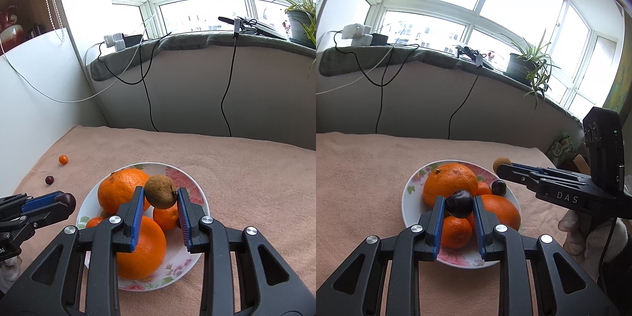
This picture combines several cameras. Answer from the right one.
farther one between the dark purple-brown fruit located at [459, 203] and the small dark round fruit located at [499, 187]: small dark round fruit
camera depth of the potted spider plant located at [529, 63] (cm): 41.8
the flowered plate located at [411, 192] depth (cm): 19.3
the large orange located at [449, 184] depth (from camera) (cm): 17.2
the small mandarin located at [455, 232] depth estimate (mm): 150
